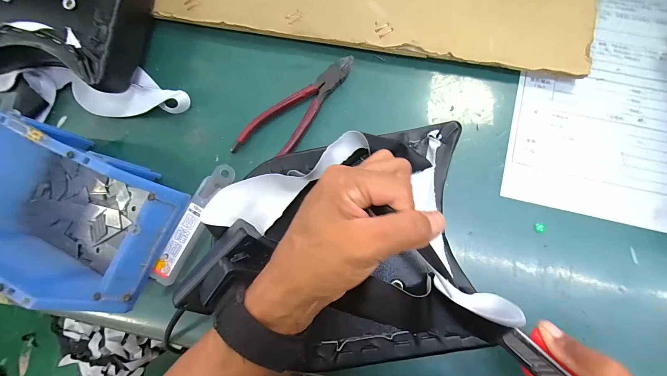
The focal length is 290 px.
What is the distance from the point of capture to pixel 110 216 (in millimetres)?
287

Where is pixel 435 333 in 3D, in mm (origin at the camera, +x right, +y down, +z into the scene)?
(77, 110, 216)

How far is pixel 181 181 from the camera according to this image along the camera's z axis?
293mm

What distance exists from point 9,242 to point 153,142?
0.495 ft

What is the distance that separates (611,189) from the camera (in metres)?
0.27

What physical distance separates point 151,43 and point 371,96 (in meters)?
0.26

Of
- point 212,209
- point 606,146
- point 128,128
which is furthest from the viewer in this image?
point 128,128

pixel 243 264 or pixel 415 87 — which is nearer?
pixel 243 264

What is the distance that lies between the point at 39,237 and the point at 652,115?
0.61 meters

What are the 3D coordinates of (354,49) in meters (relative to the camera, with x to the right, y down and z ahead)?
(0.021, -0.144, 0.297)

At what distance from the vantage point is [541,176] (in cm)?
27.3

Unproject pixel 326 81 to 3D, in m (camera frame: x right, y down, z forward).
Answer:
(-0.007, -0.109, 0.293)

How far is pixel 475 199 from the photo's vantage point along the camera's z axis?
0.907 feet

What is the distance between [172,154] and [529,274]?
369 mm

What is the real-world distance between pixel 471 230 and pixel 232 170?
24.4 centimetres

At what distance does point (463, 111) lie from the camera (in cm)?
29.0

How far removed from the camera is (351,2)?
29.7cm

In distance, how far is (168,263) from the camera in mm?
275

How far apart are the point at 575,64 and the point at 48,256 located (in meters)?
0.53

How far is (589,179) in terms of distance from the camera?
27.3 centimetres

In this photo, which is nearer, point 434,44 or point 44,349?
point 434,44

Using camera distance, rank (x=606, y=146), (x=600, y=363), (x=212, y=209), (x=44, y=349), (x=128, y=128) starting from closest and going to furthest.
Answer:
(x=600, y=363) < (x=212, y=209) < (x=606, y=146) < (x=128, y=128) < (x=44, y=349)

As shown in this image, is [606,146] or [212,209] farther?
[606,146]
